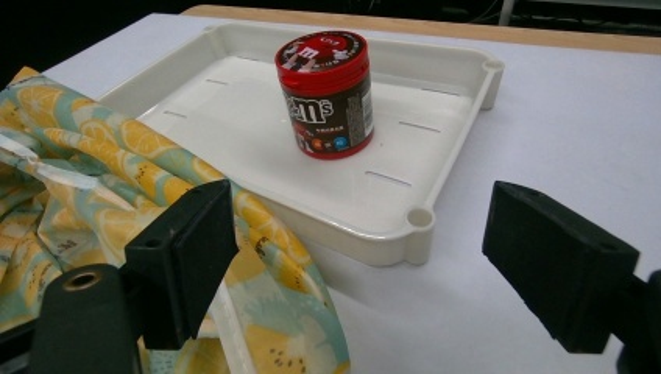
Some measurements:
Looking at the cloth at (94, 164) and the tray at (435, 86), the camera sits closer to the cloth.
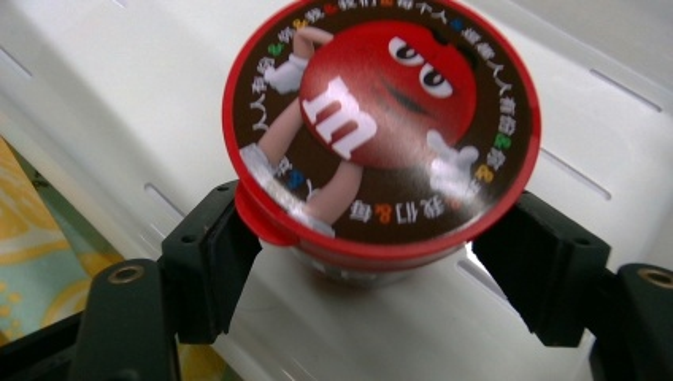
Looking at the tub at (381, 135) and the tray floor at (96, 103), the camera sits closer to the tub.
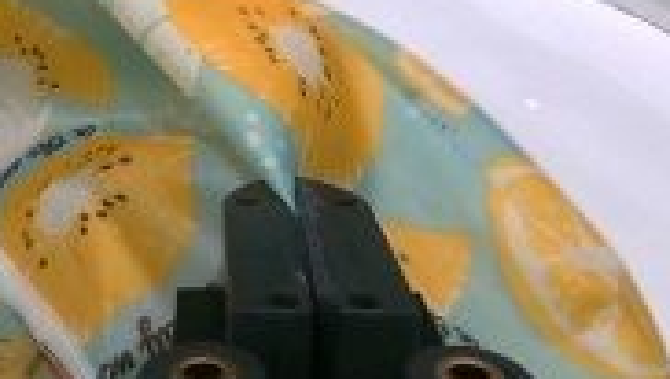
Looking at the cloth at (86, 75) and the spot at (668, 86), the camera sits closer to the cloth at (86, 75).
